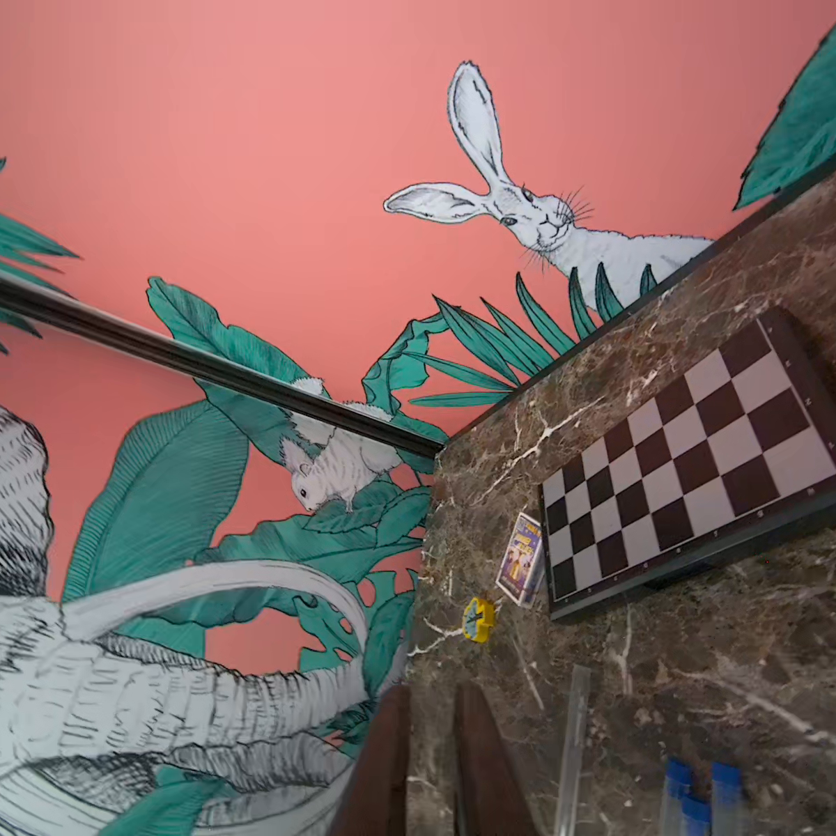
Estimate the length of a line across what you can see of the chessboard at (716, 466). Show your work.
Real size ≈ 26.6 cm
Edges: (548, 559), (832, 403)
Size in the image = √((832 − 548)² + (559 − 403)²) = 324 px
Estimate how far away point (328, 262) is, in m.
0.594
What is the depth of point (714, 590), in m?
0.347
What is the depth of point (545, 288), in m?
0.567
